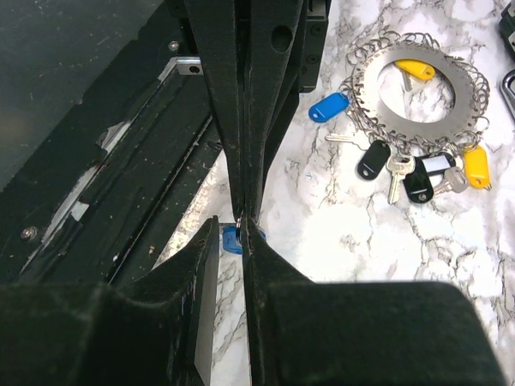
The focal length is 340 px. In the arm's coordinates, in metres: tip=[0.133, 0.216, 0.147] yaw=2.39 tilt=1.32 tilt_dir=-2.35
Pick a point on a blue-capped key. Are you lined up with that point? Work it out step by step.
Blue-capped key: at (332, 105)
Spot straight below the gripper: (222, 279)
Offset right in the image ≈ 0.113 m
Offset up in the image ≈ 0.177 m
Image right, in the arm's axes = (cos(yaw), sin(yaw)) = (cos(2.39), sin(2.39)) = (-0.731, 0.683)
Image up, in the arm's axes = (-sin(yaw), cos(yaw)) = (-0.683, -0.731)
Move = offset right × image right + offset up × image up = 0.113 × (-0.731, 0.683) + 0.177 × (-0.683, -0.731) = (-0.203, -0.052) m
Goal = tip + move = (0.133, 0.216) + (-0.203, -0.052) = (-0.070, 0.164) m
Distance to move = √((-0.203)² + (-0.052)²) = 0.210 m
Lined up (within 0.02 m)? 0.210 ≥ 0.02, so no
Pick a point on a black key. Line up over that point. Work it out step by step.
Black key: at (373, 162)
Spot straight below the gripper: (222, 279)
Offset right in the image ≈ 0.144 m
Offset up in the image ≈ 0.108 m
Image right, in the arm's axes = (cos(yaw), sin(yaw)) = (cos(2.39), sin(2.39)) = (-0.731, 0.683)
Image up, in the arm's axes = (-sin(yaw), cos(yaw)) = (-0.683, -0.731)
Move = offset right × image right + offset up × image up = 0.144 × (-0.731, 0.683) + 0.108 × (-0.683, -0.731) = (-0.179, 0.019) m
Goal = tip + move = (0.133, 0.216) + (-0.179, 0.019) = (-0.046, 0.235) m
Distance to move = √((-0.179)² + 0.019²) = 0.180 m
Lined up before moving (within 0.02 m)? 0.180 ≥ 0.02, so no
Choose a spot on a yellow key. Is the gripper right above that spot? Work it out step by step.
Yellow key: at (476, 160)
Spot straight below the gripper: (222, 279)
Offset right in the image ≈ 0.251 m
Offset up in the image ≈ 0.113 m
Image right, in the arm's axes = (cos(yaw), sin(yaw)) = (cos(2.39), sin(2.39)) = (-0.731, 0.683)
Image up, in the arm's axes = (-sin(yaw), cos(yaw)) = (-0.683, -0.731)
Move = offset right × image right + offset up × image up = 0.251 × (-0.731, 0.683) + 0.113 × (-0.683, -0.731) = (-0.261, 0.089) m
Goal = tip + move = (0.133, 0.216) + (-0.261, 0.089) = (-0.128, 0.305) m
Distance to move = √((-0.261)² + 0.089²) = 0.276 m
Lined up (within 0.02 m)? 0.276 ≥ 0.02, so no
